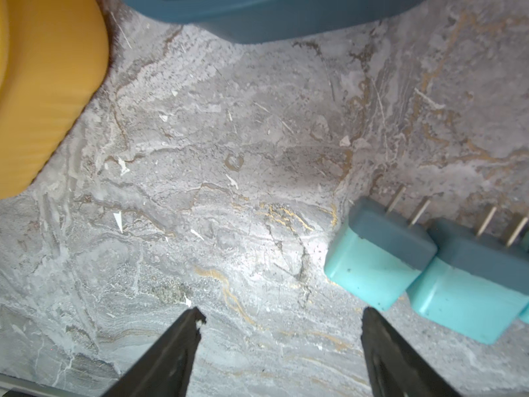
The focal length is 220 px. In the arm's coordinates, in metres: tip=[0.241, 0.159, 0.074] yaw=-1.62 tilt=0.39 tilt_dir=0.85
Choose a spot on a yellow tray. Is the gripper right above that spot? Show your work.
Yellow tray: at (48, 43)
Where the gripper would land: (313, 253)
Gap right in the image ≈ -0.151 m
Gap up in the image ≈ 0.122 m
Image right, in the arm's axes = (cos(yaw), sin(yaw)) = (cos(-1.62), sin(-1.62)) = (-0.049, -0.999)
Image up, in the arm's axes = (-sin(yaw), cos(yaw)) = (0.999, -0.049)
Move = gap right · image right + gap up · image up = -0.151 · (-0.049, -0.999) + 0.122 · (0.999, -0.049) = (0.129, 0.145) m
New position = tip + move = (0.241, 0.159) + (0.129, 0.145) = (0.370, 0.304) m
Length of the move = √(0.129² + 0.145²) = 0.194 m
Lined up (within 0.02 m)? 0.194 ≥ 0.02, so no
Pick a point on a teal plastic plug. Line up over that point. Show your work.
Teal plastic plug: at (480, 282)
Where the gripper would land: (313, 253)
Gap right in the image ≈ 0.085 m
Gap up in the image ≈ 0.011 m, after correcting for the viewing angle (in raw pixels, the point is below the landing spot)
Image right, in the arm's axes = (cos(yaw), sin(yaw)) = (cos(-1.62), sin(-1.62)) = (-0.049, -0.999)
Image up, in the arm's axes = (-sin(yaw), cos(yaw)) = (0.999, -0.049)
Move = gap right · image right + gap up · image up = 0.085 · (-0.049, -0.999) + 0.011 · (0.999, -0.049) = (0.007, -0.085) m
New position = tip + move = (0.241, 0.159) + (0.007, -0.085) = (0.248, 0.074) m
Length of the move = √(0.007² + (-0.085)²) = 0.085 m
Lined up to begin with (within 0.02 m)? 0.085 ≥ 0.02, so no
